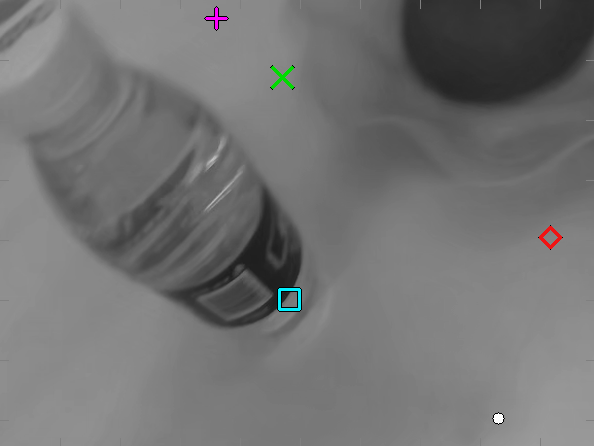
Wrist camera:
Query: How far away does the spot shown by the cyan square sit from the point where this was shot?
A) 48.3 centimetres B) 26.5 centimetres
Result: B
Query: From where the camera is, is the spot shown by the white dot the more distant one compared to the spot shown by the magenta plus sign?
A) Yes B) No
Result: B
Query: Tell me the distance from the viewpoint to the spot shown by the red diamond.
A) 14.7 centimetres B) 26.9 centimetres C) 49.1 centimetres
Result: B
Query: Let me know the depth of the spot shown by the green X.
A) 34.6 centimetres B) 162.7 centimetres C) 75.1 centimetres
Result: A
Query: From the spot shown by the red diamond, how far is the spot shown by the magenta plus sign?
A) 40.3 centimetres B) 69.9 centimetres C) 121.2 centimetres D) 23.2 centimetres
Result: D
